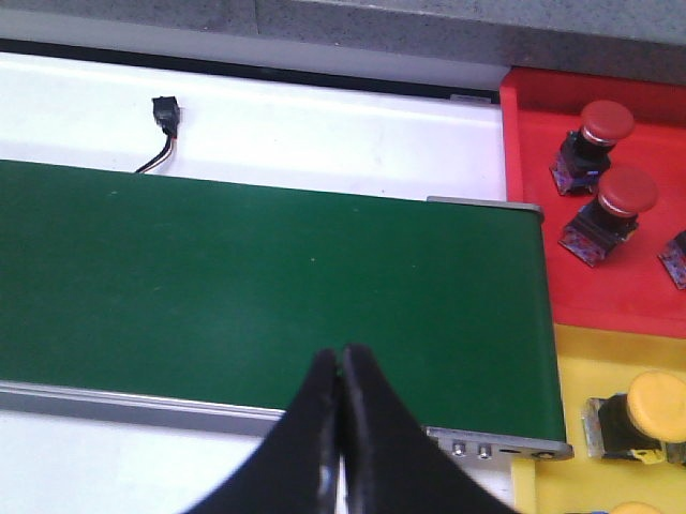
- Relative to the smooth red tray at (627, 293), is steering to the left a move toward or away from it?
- Away from
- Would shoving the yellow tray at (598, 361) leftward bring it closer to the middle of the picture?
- Yes
